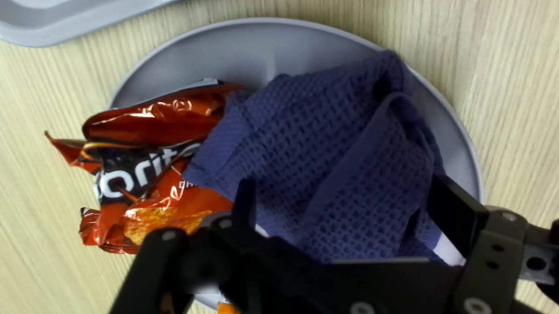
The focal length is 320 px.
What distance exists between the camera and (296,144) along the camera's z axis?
0.140 m

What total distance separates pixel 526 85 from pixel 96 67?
0.848 feet

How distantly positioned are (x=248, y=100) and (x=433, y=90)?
0.312ft

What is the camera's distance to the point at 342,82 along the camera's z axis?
13.4 cm

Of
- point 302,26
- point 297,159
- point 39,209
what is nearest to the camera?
point 297,159

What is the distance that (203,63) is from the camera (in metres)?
0.190

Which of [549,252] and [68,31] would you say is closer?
[549,252]

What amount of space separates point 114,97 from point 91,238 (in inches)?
3.50

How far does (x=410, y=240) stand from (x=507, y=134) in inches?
3.53

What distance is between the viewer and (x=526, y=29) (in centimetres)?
15.8

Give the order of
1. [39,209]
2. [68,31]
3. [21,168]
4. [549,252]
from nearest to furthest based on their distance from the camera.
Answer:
[549,252], [68,31], [21,168], [39,209]

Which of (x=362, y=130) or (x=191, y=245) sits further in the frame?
(x=362, y=130)

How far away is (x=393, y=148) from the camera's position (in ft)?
0.443

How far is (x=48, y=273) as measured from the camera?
35.2cm

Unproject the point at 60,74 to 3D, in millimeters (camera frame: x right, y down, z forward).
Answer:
(-151, -57, 223)

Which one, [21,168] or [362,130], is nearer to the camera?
[362,130]

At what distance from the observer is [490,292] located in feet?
0.238

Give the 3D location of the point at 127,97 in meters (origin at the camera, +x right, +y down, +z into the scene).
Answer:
(-0.097, -0.038, 0.206)

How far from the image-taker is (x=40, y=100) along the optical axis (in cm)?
23.7

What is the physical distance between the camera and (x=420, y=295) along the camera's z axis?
80mm

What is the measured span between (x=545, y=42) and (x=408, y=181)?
0.344 ft

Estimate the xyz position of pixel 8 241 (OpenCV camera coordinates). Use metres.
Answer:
(-0.280, 0.087, 0.336)

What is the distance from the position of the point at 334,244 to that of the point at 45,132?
16.5 centimetres
